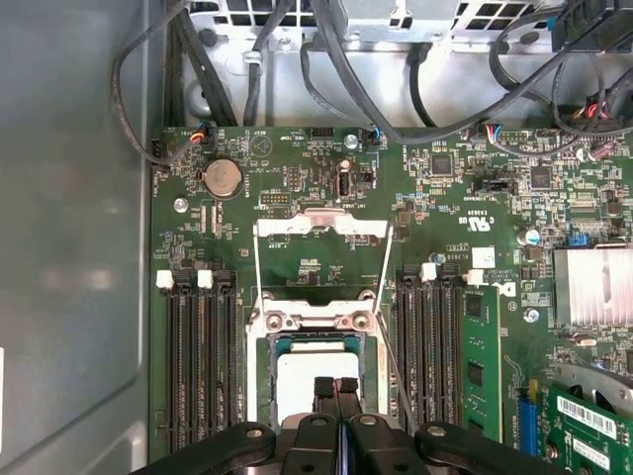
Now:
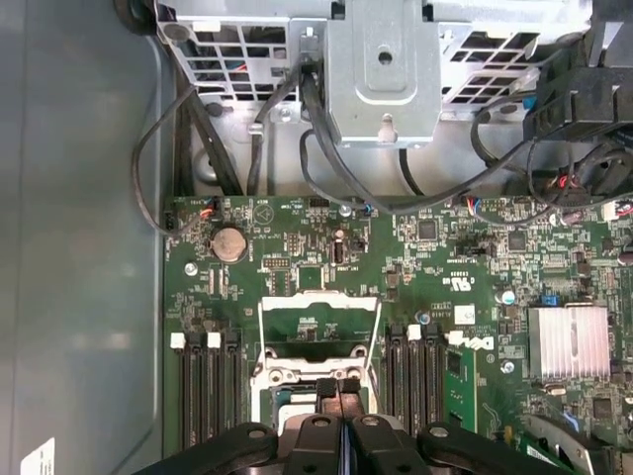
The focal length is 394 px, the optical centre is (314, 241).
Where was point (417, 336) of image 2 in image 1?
[432, 276]
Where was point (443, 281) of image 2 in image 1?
[459, 220]
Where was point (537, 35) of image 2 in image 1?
out of view
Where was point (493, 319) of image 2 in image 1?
[515, 262]
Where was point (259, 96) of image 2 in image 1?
[256, 18]
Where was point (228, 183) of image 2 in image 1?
[223, 117]
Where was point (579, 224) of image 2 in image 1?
[609, 159]
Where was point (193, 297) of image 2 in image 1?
[183, 236]
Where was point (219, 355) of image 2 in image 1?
[211, 298]
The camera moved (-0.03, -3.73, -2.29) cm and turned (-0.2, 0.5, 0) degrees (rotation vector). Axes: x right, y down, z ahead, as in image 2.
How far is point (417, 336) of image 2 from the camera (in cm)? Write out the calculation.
In image 1: (432, 276)
Lens distortion: small
Corrected for the turn = (432, 276) rotated by (0.2, -0.5, 0) degrees = (428, 275)
Disparity in y = 275 - 336 = -61 px
Pixels from centre = 275 - 241 = 34 px
Depth = (focal length * move down - pixels from centre * move ahead) / disparity = (394 * (-3.73) - 34 * (-2.29)) / (-61) = (-1469.62 - (-77.86)) / (-61) = -1391.76 / (-61) = 22.8 cm
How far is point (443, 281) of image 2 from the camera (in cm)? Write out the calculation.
In image 1: (459, 220)
Lens distortion: small
Corrected for the turn = (459, 220) rotated by (0.2, -0.5, 0) degrees = (455, 219)
Disparity in y = 219 - 281 = -62 px
Pixels from centre = 219 - 241 = -22 px
Depth = (focal length * move down - pixels from centre * move ahead) / disparity = (394 * (-3.73) - (-22) * (-2.29)) / (-62) = (-1469.62 - 50.38) / (-62) = -1520 / (-62) = 24.5 cm
